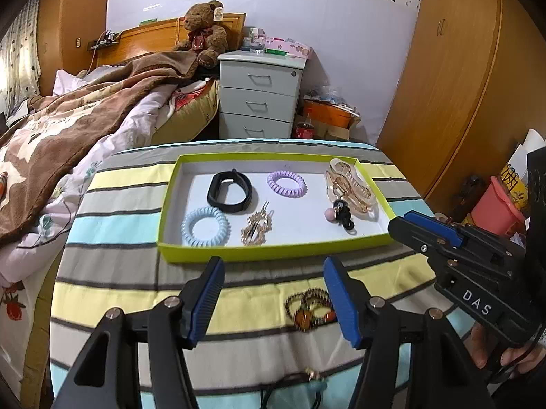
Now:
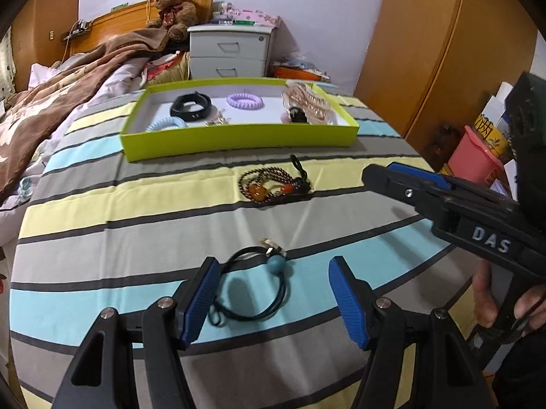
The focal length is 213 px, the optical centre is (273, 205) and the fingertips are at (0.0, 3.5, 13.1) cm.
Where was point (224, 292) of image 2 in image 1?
[270, 405]
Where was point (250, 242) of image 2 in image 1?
[295, 367]
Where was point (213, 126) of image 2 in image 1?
[261, 247]
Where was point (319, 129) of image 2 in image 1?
[364, 240]
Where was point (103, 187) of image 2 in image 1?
[144, 289]
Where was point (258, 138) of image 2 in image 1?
[304, 252]
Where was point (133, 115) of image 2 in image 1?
[167, 202]
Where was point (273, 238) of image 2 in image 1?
[314, 363]
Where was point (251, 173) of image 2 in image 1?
[298, 299]
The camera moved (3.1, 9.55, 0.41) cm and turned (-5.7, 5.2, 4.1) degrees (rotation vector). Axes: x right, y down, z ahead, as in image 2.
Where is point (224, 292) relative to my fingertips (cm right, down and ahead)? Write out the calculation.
Same point in image 1: (270, 405)
Lens distortion: too large to triangulate
Depth by eye ≈ 12.9 cm
Right of the camera ≈ -3.2 cm
Down from the camera ≈ 5.8 cm
Offset = (right, down, depth) − fingertips = (-3.2, 5.8, 12.9) − (0.0, 3.5, 13.1) = (-3.2, 2.3, -0.2) cm
Would the fingertips close on that exact spot? no
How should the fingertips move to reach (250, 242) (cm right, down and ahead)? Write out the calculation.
Same point in image 1: (295, 367)
Lens distortion: too large to triangulate
Depth by eye ≈ 15.6 cm
Right of the camera = (x − centre x) × depth ÷ focal length = (250 − 273) × 15.6 ÷ 213 = -1.7 cm
Down from the camera = (y − centre y) × depth ÷ focal length = (242 − 205) × 15.6 ÷ 213 = 2.7 cm
Offset = (right, down, depth) − fingertips = (-1.7, 2.7, 15.6) − (0.0, 3.5, 13.1) = (-1.7, -0.8, 2.5) cm
Would the fingertips close on that exact spot? no
